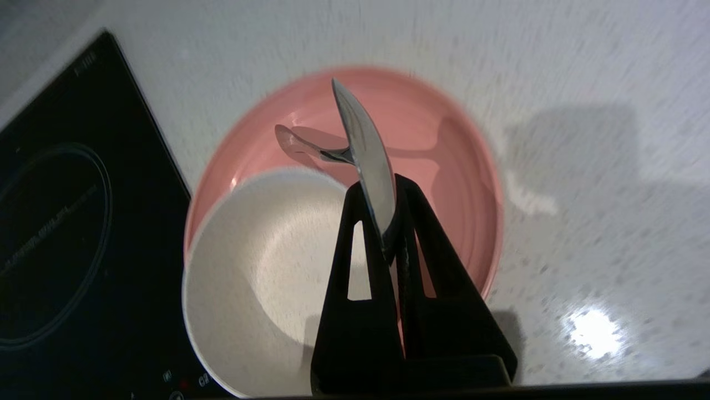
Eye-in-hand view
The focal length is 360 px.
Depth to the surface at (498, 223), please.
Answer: ~18.5 cm
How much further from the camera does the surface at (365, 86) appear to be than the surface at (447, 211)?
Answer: ~3.7 cm
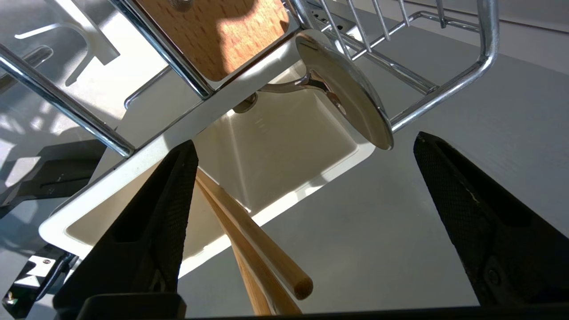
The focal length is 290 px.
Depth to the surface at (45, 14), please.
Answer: ~56.2 cm
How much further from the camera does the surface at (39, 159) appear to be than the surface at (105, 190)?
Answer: ~58.0 cm
